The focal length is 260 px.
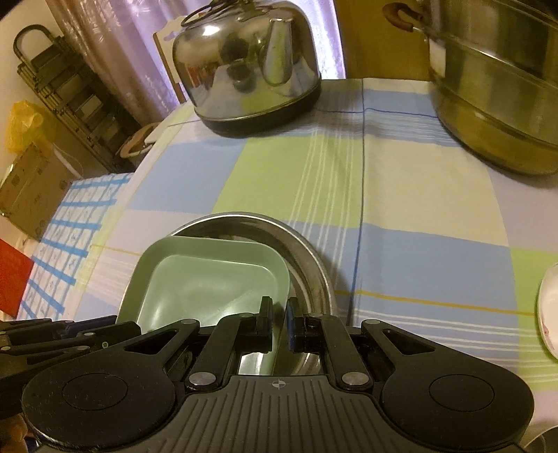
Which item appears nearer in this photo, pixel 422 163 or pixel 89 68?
pixel 422 163

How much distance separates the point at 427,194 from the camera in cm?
25.2

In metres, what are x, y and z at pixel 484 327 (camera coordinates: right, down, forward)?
(0.180, 0.075, 0.167)

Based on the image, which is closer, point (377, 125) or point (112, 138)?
point (377, 125)

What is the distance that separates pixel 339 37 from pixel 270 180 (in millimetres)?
323

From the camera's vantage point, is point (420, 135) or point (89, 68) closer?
point (420, 135)

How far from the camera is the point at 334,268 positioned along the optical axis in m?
0.239

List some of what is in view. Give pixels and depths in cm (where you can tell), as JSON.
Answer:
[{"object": "steel kettle", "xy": [244, 70], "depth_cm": 29.5}, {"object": "round steel bowl", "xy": [307, 258], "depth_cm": 21.7}, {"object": "white dish", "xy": [549, 314]}, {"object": "stacked steamer pot", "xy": [499, 105]}, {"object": "pale green square plate", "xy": [209, 282], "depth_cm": 18.2}]

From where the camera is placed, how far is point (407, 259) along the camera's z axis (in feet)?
0.730

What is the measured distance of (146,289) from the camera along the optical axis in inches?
7.47

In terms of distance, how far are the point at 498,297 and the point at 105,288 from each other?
456mm

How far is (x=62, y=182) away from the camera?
1108 mm

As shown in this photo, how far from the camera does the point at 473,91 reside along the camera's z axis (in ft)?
0.640

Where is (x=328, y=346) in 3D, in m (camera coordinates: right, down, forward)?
(0.015, 0.032, 0.074)

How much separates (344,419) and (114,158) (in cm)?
219.4

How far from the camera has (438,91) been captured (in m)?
0.256

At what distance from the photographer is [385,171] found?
0.931ft

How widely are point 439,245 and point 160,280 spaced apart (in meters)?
0.253
